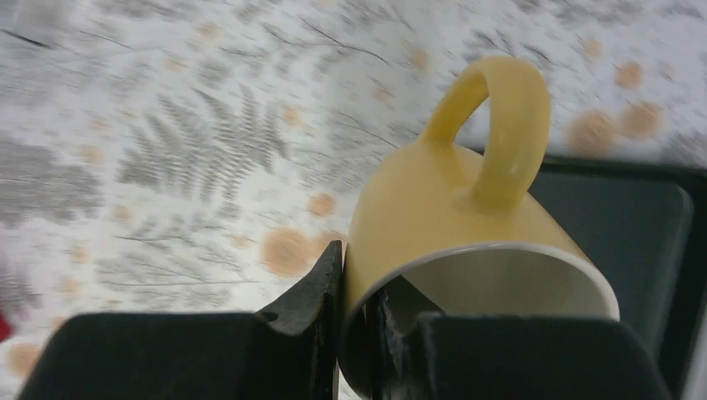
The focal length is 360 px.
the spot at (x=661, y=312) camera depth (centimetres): 32
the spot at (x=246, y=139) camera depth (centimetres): 31
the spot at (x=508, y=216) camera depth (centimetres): 10
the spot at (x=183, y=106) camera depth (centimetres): 31
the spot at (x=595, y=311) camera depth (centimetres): 11
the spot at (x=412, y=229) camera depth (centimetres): 10
